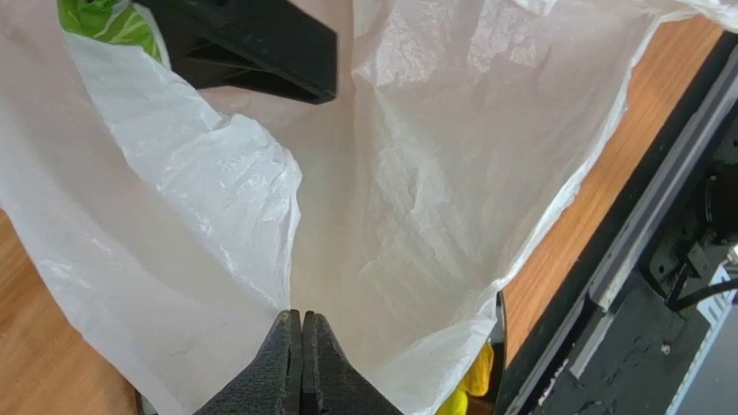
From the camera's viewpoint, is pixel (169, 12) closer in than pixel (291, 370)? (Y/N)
N
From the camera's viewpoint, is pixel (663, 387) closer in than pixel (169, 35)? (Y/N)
N
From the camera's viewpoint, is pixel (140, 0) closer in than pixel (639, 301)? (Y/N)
Y
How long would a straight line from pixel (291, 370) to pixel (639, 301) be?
Pixel (639, 301) lies at a distance from pixel (291, 370) of about 43.8 centimeters.
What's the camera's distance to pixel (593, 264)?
In camera coordinates, pixel (593, 264) has a depth of 46.5 centimeters.
